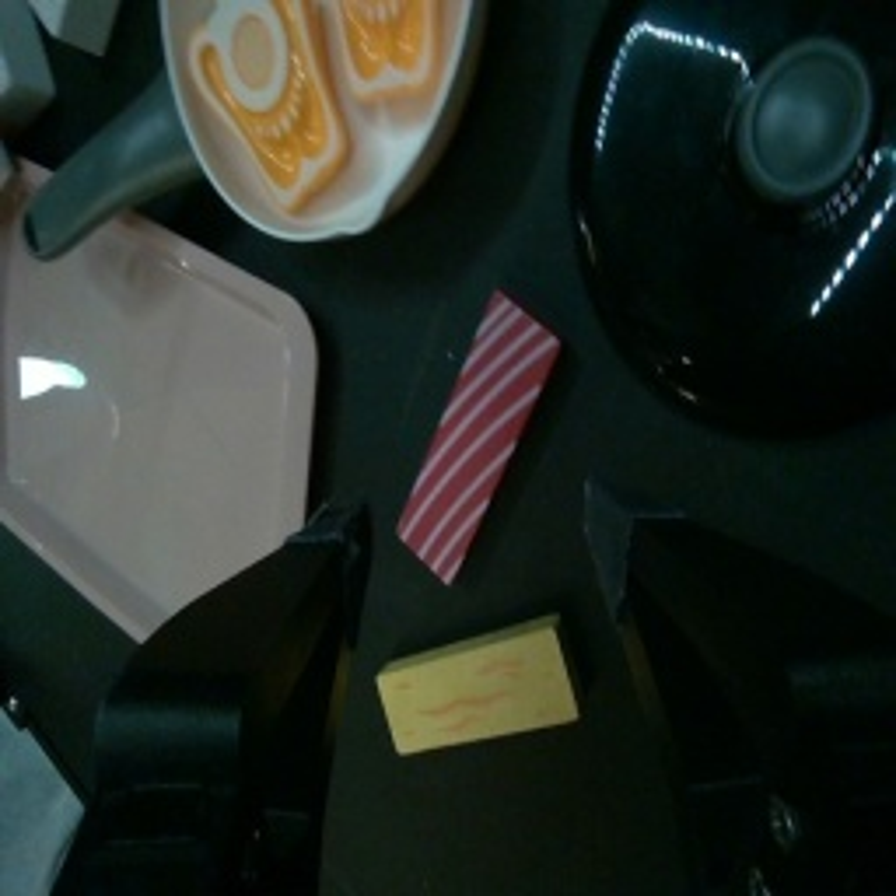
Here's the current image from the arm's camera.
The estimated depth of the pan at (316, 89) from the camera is 17.0 centimetres.
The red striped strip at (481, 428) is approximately 2.6 centimetres in width.
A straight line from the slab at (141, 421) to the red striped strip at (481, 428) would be 17.6 centimetres long.
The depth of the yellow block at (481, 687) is 18.5 centimetres.
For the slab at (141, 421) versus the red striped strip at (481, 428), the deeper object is the slab.
